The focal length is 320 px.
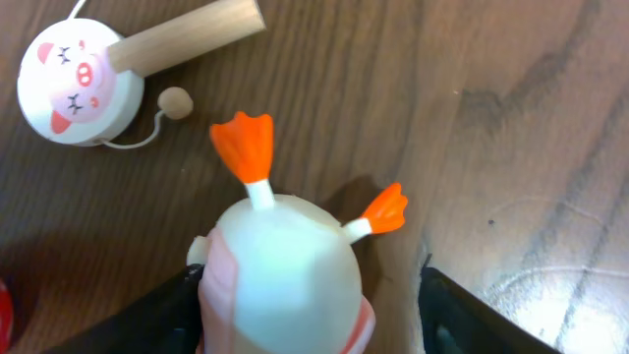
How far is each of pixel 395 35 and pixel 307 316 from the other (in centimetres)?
10.6

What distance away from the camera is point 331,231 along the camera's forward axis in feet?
0.30

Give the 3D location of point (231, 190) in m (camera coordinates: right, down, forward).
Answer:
(-0.031, 0.006, 0.124)

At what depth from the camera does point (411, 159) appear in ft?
0.39

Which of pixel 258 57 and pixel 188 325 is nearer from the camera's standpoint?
pixel 188 325

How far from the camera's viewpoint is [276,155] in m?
0.12

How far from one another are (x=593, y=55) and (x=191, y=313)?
0.16m

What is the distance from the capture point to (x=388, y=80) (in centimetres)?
12.3

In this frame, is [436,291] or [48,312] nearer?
[436,291]

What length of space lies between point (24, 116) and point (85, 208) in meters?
0.05

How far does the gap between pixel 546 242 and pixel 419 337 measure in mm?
56

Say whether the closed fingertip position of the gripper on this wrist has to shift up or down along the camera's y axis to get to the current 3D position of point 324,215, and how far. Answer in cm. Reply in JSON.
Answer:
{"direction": "up", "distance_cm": 2.3}

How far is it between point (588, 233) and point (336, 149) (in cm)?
9.3

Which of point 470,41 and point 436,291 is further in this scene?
point 470,41

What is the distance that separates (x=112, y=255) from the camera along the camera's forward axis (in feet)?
0.41

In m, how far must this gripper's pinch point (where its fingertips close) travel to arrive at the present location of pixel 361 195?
0.04

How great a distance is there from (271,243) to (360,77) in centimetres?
7.5

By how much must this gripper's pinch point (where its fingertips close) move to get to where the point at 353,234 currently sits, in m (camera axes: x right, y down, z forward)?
(0.013, -0.016, 0.006)

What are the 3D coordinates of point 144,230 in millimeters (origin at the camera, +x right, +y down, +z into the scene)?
(-66, 22, 125)

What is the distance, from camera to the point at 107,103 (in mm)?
122

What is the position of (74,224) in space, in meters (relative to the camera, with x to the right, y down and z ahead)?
(-0.096, 0.020, 0.128)

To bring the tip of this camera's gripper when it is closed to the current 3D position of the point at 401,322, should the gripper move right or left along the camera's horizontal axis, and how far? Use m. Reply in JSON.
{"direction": "right", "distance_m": 0.032}

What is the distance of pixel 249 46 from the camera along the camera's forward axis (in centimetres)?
13.0

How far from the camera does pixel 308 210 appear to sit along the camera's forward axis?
9.5 centimetres

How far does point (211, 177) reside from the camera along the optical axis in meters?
0.12
